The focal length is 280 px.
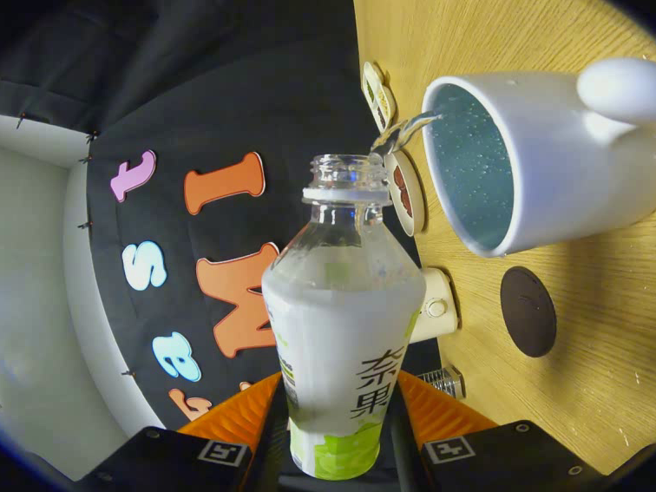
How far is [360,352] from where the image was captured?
0.087m

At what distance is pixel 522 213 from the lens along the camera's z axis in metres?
0.066

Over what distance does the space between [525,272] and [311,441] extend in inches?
9.22

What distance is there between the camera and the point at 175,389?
878mm

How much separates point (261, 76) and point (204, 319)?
970 mm

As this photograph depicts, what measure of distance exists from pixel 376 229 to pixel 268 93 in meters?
0.949

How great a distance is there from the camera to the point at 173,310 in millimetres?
860

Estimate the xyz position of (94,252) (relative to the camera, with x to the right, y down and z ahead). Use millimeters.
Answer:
(-1122, 27, 1019)

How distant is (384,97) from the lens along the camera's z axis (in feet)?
1.597

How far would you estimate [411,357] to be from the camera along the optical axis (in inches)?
28.73

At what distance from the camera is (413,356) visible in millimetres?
729

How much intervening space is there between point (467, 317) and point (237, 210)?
68.8 cm

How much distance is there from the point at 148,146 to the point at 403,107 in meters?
0.996

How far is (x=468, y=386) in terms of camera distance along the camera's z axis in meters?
0.442

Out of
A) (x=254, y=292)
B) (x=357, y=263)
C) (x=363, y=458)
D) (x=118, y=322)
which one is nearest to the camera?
(x=357, y=263)

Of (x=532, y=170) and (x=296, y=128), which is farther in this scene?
(x=296, y=128)

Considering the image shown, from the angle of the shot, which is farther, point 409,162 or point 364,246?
point 409,162

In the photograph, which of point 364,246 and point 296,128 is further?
point 296,128

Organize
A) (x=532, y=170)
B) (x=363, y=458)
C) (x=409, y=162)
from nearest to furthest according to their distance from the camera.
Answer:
(x=532, y=170) → (x=363, y=458) → (x=409, y=162)

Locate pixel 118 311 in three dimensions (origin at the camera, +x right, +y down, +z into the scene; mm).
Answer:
(-911, 317, 954)

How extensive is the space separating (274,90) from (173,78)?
516 mm

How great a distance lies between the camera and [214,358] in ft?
2.703

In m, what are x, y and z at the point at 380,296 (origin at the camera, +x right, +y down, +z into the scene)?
(0.016, 0.017, 0.083)
